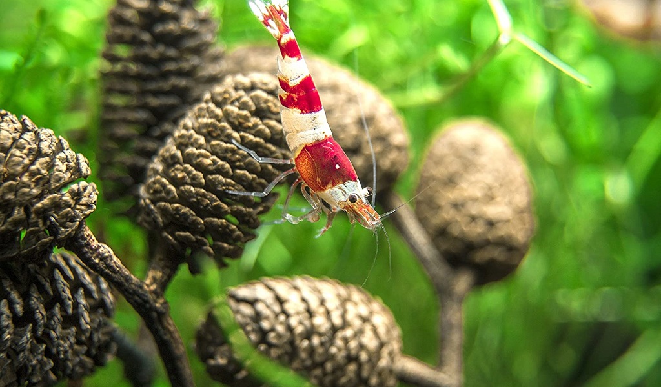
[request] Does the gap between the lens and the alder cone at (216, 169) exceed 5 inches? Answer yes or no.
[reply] no
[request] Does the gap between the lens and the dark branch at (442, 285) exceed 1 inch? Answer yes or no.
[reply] yes
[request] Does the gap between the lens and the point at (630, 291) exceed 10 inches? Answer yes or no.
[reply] no
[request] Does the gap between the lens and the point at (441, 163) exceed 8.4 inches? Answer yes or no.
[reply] no
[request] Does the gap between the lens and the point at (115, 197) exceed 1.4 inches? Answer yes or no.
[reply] yes
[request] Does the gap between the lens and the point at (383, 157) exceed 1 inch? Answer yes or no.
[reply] yes
